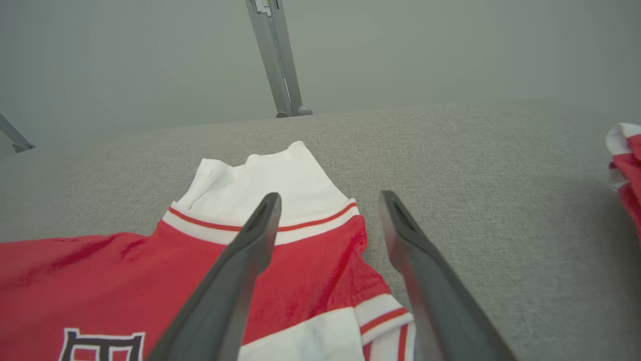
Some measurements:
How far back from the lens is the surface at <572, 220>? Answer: 17.0cm
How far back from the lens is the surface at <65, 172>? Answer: 32.7cm
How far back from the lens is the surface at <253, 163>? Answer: 25.2cm
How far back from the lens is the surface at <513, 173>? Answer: 21.2cm
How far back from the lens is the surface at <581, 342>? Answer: 11.8cm
